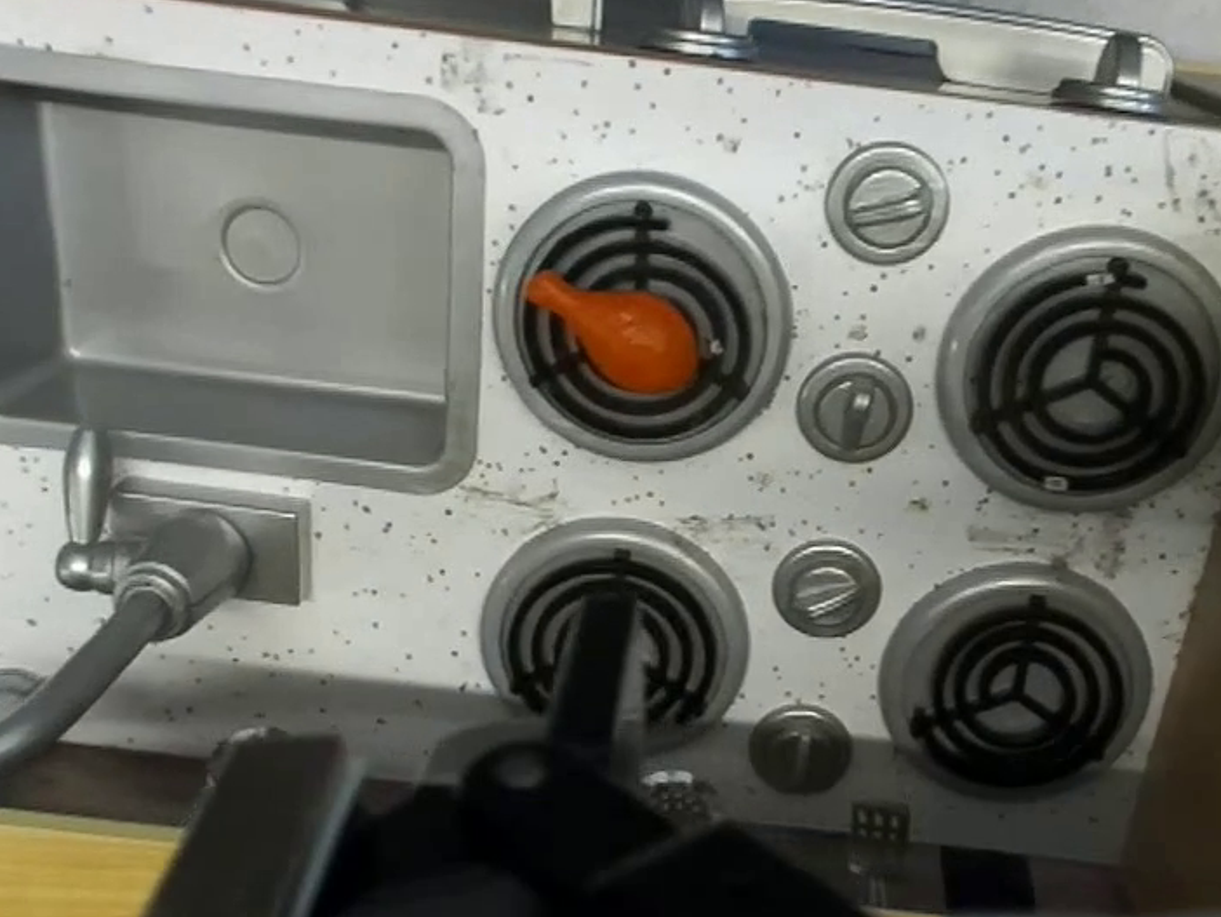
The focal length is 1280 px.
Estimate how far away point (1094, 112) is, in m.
0.544
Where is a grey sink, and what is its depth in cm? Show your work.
Pixel: (166, 242)
Edges: (167, 457), (213, 72)
Size in pixels = √((213 − 167)² + (457 − 72)²) = 388 px
True size ≈ 18.3 cm
Distance from the camera = focal length × true size / size in pixels = 1280 × 18.3 / 388 = 60.4 cm
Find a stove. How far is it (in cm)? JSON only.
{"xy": [863, 286], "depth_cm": 56.4}
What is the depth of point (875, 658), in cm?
64.6
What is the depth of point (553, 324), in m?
0.563
